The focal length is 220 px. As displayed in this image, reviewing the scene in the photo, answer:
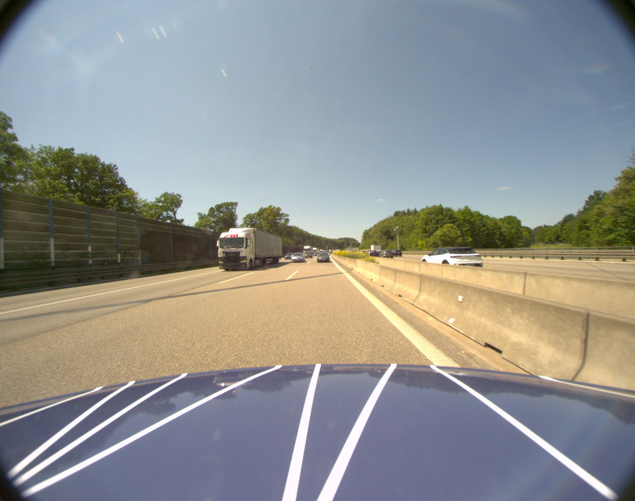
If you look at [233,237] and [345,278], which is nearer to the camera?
[345,278]

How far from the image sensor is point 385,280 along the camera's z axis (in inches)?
334

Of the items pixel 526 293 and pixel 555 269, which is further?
pixel 555 269

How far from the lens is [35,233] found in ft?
39.2

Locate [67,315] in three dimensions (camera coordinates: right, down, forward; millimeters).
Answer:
(-7473, 1858, 6638)

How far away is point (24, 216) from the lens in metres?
11.6

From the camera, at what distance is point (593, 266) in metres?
14.9

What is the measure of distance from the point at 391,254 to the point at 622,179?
5049 cm

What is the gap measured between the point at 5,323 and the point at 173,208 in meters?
76.5

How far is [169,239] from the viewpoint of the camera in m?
22.3

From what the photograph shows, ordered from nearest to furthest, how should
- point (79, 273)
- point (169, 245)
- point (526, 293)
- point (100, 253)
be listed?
point (526, 293), point (79, 273), point (100, 253), point (169, 245)

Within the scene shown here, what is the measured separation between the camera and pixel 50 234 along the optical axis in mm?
12625

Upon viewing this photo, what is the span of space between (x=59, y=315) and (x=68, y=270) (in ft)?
32.9

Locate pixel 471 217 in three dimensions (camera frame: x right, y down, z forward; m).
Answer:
(50.90, -11.97, 74.39)

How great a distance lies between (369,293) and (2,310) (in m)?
12.4

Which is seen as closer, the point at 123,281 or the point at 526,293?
the point at 526,293

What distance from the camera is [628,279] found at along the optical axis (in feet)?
31.3

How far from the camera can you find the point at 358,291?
9.06m

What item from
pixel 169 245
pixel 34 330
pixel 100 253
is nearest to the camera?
pixel 34 330

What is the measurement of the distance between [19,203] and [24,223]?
1.00 meters

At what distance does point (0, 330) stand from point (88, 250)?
12.0 metres

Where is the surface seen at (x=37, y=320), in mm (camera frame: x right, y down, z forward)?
(-7755, 1871, 6153)

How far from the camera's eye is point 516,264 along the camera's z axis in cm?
906
